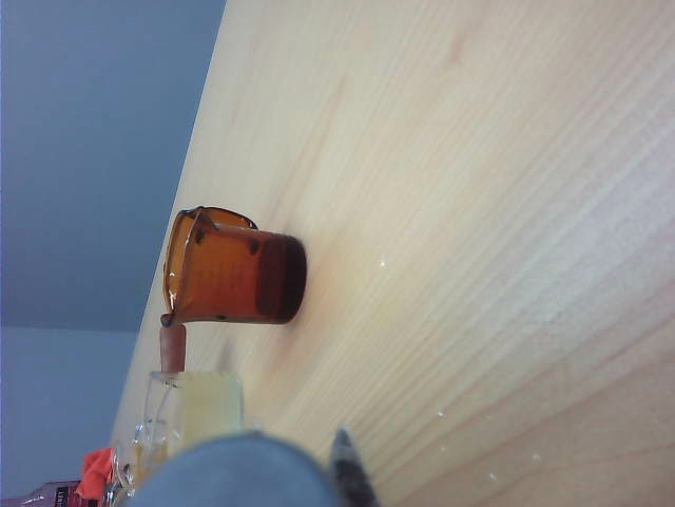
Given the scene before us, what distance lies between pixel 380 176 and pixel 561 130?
0.085 m

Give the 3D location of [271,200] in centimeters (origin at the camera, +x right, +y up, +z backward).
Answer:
(-4.8, 3.4, -31.6)

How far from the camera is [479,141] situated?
148mm

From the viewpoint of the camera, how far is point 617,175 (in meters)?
0.108

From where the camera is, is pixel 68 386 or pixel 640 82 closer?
pixel 640 82

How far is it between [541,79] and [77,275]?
249.3 centimetres

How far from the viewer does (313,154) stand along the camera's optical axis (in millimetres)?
262

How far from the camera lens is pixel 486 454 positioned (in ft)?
0.427

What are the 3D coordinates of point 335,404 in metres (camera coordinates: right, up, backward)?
(-0.003, -0.065, -0.205)

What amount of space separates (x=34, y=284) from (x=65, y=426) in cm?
67.5

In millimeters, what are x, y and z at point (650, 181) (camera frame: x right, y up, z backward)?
(65, 15, -101)

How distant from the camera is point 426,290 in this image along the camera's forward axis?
0.161m

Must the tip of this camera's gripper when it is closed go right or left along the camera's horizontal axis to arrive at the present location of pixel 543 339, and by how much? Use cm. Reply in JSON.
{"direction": "right", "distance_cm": 5.8}

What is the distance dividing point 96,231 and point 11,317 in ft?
2.466

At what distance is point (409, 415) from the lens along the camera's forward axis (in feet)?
0.525

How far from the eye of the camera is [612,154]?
4.31 inches

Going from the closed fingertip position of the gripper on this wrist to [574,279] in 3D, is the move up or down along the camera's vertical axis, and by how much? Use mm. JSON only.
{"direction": "up", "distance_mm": 31}

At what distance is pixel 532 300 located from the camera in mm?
123

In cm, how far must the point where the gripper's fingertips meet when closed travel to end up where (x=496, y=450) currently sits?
6.0

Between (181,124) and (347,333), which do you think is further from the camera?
(181,124)

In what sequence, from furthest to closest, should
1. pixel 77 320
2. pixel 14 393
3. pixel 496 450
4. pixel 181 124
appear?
pixel 77 320
pixel 14 393
pixel 181 124
pixel 496 450

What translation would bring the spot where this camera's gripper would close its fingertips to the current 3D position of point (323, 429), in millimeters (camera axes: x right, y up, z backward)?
(0, -41, -116)

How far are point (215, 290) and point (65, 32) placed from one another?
5.203 ft

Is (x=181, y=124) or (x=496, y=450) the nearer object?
(x=496, y=450)

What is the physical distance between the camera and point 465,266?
0.146 meters

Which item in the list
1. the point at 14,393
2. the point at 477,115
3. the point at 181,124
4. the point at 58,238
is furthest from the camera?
the point at 14,393
